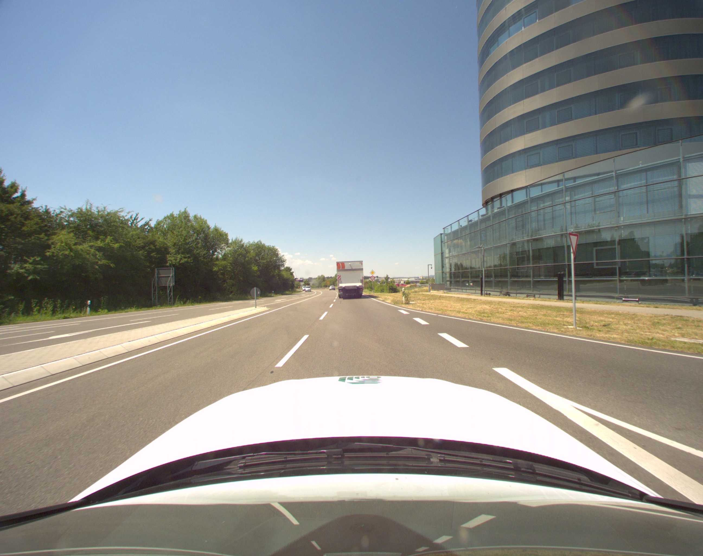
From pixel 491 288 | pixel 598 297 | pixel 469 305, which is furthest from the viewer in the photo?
pixel 491 288

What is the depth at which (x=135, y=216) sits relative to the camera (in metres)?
36.8

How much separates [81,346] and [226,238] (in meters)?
33.9

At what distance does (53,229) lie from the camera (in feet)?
71.7

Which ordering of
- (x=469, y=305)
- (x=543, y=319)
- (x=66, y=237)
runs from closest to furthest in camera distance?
(x=543, y=319) → (x=469, y=305) → (x=66, y=237)

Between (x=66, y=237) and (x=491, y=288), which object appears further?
(x=491, y=288)

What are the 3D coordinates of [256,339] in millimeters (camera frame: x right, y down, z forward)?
(-2664, 1654, 6981)

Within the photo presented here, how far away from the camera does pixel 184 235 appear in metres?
32.5

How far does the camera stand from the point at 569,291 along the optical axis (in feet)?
61.6

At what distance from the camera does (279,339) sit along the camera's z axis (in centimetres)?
700

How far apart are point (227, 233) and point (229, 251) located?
20.4 feet

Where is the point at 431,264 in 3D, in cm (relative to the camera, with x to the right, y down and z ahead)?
(1195, -182, 4202)

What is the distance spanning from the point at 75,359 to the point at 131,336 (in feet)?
7.22

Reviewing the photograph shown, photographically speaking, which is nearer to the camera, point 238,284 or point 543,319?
point 543,319

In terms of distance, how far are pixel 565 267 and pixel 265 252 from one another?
53478 mm

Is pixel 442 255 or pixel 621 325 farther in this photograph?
pixel 442 255

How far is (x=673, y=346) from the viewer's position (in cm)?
580

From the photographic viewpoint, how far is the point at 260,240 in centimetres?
5840

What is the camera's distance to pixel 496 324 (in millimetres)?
8585

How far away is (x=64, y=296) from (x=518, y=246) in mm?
39141

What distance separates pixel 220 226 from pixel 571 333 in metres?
43.4

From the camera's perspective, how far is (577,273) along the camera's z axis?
18464 mm

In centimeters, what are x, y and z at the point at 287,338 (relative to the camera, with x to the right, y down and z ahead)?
(-184, 164, 699)
